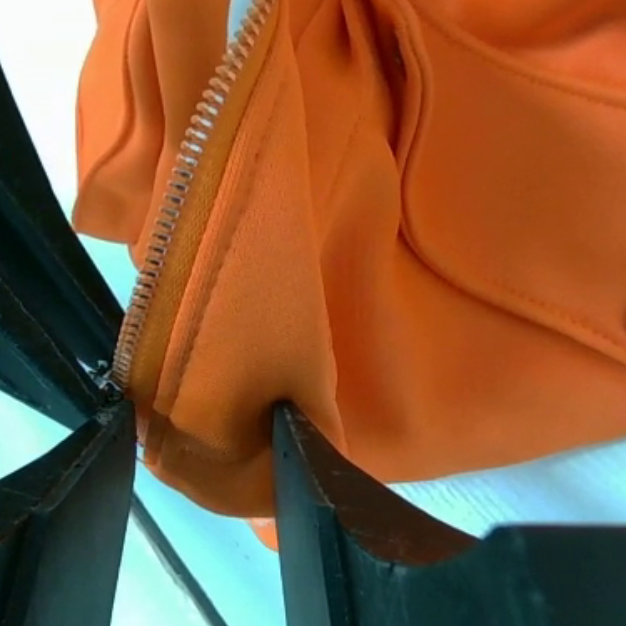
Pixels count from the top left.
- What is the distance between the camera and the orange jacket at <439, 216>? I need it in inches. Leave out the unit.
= 8.5
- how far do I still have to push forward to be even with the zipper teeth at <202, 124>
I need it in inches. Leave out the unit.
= 1.0
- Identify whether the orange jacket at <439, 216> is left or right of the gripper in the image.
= right
